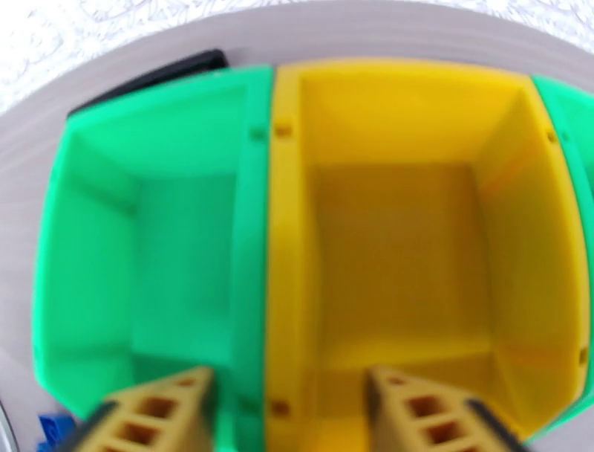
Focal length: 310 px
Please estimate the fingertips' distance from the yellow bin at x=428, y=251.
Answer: 10.5cm
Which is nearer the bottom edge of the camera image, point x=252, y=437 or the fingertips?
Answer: point x=252, y=437
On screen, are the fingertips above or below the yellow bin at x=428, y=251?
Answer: below
